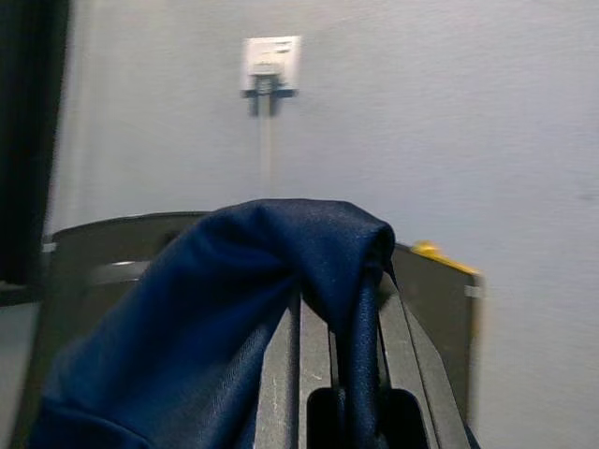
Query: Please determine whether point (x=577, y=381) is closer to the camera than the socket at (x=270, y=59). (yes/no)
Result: Yes.
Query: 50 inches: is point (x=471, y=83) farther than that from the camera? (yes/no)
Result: No.
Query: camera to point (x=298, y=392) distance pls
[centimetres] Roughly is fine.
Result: It's about 7 centimetres away.
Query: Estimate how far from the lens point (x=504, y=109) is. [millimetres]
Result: Point (x=504, y=109) sits about 491 millimetres away.
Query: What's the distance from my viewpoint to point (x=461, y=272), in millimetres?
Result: Somewhere near 433 millimetres.
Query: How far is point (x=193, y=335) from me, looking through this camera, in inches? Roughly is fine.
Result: I'd say 5 inches.
